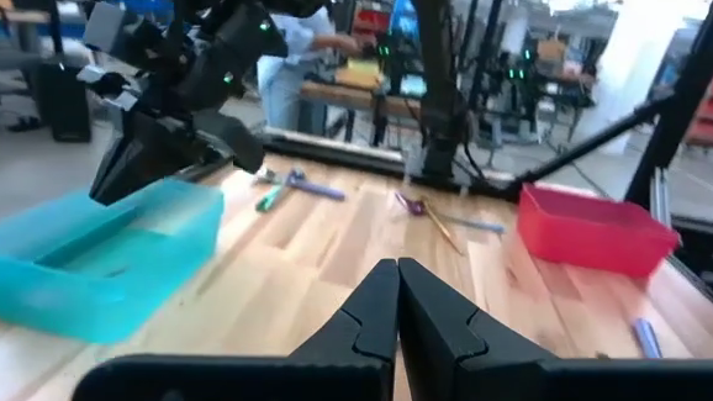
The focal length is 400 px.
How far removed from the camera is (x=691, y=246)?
0.701 meters

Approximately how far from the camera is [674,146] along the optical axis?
64.8 centimetres

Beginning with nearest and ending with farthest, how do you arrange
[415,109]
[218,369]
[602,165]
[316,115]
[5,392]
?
[218,369], [5,392], [415,109], [316,115], [602,165]

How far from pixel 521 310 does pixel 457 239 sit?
0.153 m

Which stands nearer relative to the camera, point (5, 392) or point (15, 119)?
point (5, 392)

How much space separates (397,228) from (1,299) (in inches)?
16.56

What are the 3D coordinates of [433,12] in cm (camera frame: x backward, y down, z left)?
(-56.4, -26.4, -10.9)

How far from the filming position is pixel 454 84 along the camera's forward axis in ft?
2.129

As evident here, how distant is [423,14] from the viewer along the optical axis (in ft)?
1.879

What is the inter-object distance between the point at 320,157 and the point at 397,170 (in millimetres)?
154

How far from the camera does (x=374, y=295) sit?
0.263 ft

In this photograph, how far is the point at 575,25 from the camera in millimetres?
4499

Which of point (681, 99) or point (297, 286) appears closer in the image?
point (297, 286)

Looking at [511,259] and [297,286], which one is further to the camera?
[511,259]

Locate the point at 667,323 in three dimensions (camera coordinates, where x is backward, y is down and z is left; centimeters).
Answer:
(-43.9, 14.0, -35.3)

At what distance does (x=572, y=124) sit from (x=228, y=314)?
539.8cm

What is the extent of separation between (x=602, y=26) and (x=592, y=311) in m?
5.147

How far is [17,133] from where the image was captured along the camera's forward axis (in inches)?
125.32

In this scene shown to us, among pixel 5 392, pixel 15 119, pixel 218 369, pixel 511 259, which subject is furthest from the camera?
pixel 15 119

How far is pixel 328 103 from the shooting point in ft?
6.145

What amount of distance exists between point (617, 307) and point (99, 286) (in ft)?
1.701

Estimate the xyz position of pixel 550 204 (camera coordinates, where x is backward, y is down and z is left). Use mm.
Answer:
(-633, 6, -312)

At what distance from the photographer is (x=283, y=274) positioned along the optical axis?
42.2 cm
